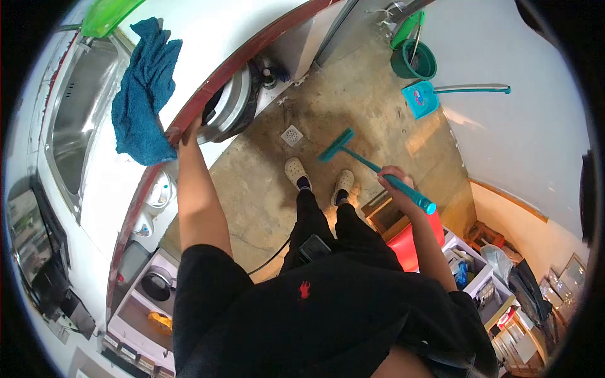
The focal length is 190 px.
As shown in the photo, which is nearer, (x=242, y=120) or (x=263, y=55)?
(x=242, y=120)

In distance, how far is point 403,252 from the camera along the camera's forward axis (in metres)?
0.758

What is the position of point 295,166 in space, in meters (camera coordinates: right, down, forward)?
(-0.031, -0.197, 1.130)

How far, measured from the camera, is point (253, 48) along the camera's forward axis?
0.226 metres

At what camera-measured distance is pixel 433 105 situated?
3.523 ft

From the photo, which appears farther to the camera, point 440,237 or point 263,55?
point 263,55

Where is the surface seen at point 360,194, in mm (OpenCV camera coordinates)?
(420, -37, 1296)

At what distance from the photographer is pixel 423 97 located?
1058 mm

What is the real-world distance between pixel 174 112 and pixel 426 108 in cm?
152.3

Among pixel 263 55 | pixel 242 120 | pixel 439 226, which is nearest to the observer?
pixel 242 120

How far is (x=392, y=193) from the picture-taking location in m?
0.403

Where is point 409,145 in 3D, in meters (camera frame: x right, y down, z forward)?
(0.789, -0.395, 1.200)

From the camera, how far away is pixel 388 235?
37.29 inches

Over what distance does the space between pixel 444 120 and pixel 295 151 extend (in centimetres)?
128.5

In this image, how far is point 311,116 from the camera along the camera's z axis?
1086 mm

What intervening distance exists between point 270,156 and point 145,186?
889mm

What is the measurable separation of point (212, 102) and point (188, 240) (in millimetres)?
382

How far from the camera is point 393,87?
104.6 centimetres

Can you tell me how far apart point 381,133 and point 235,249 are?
1.339 metres

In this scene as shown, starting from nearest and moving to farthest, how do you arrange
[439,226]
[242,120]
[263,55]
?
[242,120] < [439,226] < [263,55]

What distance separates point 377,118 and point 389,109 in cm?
12.3

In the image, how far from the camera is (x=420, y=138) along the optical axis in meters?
1.206
